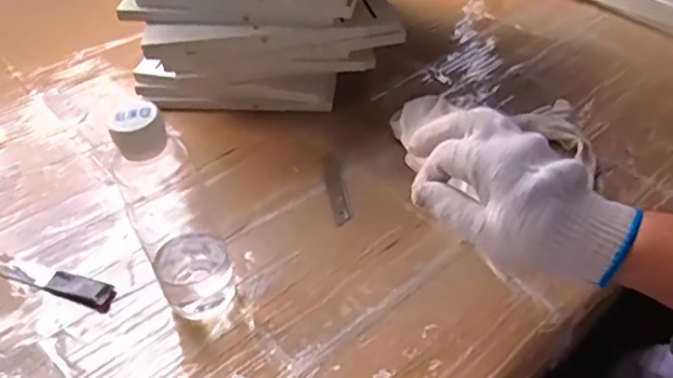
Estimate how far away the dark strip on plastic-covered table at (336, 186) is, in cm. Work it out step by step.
Opposite edges: (328, 154), (344, 224)
Real size ≈ 7.0 cm
Size in pixels = √((344 − 328)² + (224 − 154)²) = 72 px
Focal length ≈ 600 px
Distance = focal length × real size / size in pixels = 600 × 7.0 / 72 = 58.3 cm
